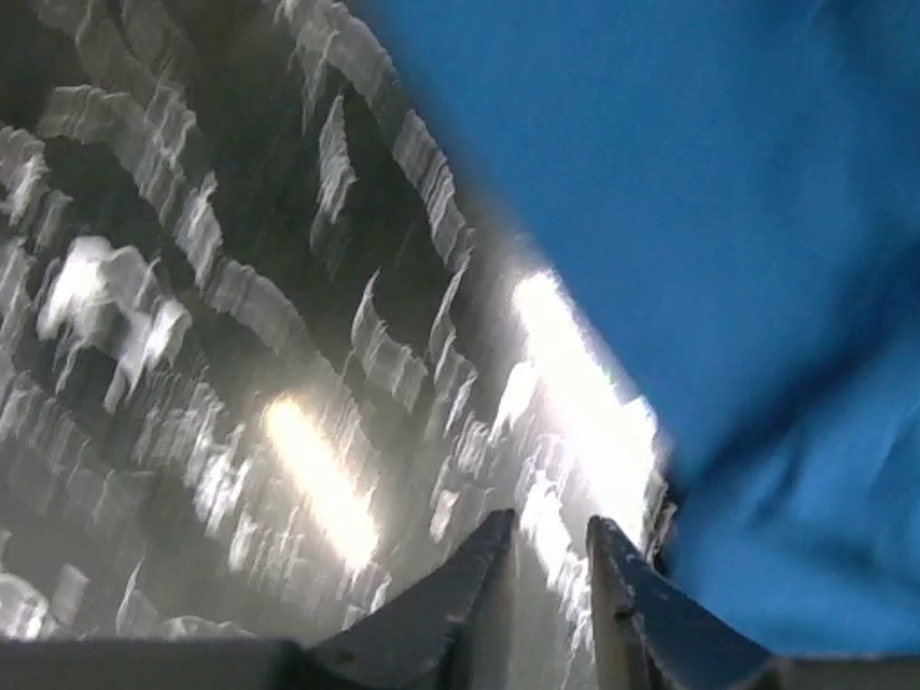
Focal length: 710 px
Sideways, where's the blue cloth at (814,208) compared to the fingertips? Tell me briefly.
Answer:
Close to 9.0cm right.
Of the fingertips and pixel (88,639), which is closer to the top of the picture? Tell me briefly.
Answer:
The fingertips are nearer the top of the picture than pixel (88,639).
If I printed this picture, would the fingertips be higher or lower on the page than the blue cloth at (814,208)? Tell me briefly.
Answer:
The fingertips are lower in the picture.
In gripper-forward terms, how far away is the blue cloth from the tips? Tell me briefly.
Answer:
Approx. 14.1cm.
